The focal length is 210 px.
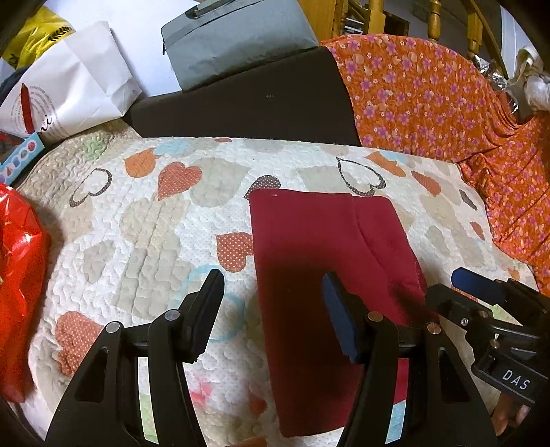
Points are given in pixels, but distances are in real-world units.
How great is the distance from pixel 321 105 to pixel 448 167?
1.597ft

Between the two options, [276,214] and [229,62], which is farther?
[229,62]

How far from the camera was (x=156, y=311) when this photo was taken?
0.655ft

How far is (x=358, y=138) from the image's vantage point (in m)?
0.50

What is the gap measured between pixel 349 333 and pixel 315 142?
509mm

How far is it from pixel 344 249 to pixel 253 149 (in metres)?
0.31

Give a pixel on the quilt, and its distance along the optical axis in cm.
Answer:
(144,226), 27.4 cm

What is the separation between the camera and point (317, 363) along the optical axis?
143 mm

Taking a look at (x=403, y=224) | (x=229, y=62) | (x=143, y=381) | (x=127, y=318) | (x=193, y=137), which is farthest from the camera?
(x=193, y=137)

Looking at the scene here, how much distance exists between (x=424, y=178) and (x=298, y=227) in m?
0.43

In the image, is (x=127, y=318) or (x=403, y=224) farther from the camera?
(x=403, y=224)

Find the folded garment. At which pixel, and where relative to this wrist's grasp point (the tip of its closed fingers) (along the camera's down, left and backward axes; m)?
(319, 261), offset (0.000, -0.046, -0.070)

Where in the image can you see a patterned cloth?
(439, 102)

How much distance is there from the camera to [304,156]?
426 mm

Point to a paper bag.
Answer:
(72, 89)

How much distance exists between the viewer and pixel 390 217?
0.731 ft

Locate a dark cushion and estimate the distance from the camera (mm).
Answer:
[248, 100], 439 mm

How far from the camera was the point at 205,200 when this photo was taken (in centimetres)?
32.1

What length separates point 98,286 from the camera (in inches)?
7.80

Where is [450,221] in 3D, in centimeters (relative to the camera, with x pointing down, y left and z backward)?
(-0.7, -38.7, -34.0)

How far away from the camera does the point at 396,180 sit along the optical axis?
1.329 feet

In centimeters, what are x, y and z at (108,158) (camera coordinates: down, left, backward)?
(-15.9, 38.9, -37.7)
